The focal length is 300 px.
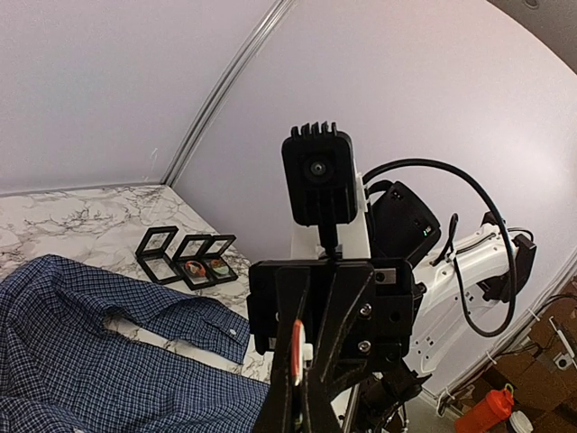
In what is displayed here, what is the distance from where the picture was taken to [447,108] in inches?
23.93

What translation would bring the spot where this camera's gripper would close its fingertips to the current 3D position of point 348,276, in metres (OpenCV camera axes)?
(0.026, -0.026, 0.057)

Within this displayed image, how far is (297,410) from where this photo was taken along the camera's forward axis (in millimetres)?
70

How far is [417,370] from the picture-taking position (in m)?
0.463

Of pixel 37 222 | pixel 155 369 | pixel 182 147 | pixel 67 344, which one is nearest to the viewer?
pixel 67 344

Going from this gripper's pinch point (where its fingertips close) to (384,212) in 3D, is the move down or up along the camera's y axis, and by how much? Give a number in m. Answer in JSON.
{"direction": "up", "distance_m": 0.061}

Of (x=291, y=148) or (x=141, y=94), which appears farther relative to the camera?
(x=141, y=94)

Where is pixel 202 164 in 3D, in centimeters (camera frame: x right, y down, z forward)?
(-26.4, -16.6, 83.6)

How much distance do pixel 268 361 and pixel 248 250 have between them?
0.366 m

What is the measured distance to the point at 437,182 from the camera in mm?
640

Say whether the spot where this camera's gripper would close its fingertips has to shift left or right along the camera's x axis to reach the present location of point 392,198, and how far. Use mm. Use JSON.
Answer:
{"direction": "right", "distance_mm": 80}

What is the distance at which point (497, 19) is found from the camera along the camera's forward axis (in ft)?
1.718

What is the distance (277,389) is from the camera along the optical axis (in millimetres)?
77

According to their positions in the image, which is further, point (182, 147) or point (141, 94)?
point (182, 147)

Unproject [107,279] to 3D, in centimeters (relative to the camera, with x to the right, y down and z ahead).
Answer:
(-28.7, 8.7, 40.3)

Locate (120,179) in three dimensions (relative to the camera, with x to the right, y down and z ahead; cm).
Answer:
(-44.0, -10.7, 68.0)

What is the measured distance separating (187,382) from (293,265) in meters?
0.311

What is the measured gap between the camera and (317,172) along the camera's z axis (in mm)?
160

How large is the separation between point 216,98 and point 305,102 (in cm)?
25.1

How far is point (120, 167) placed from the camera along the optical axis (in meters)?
0.654

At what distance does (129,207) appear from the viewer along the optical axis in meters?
0.616

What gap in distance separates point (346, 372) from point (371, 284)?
0.046 metres

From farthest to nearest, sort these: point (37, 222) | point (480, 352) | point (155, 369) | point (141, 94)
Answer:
point (480, 352) > point (141, 94) > point (37, 222) > point (155, 369)

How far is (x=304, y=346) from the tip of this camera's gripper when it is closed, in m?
0.012

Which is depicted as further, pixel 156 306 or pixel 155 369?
pixel 156 306

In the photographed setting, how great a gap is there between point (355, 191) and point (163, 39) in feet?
1.922

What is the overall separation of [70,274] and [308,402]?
1.441 feet
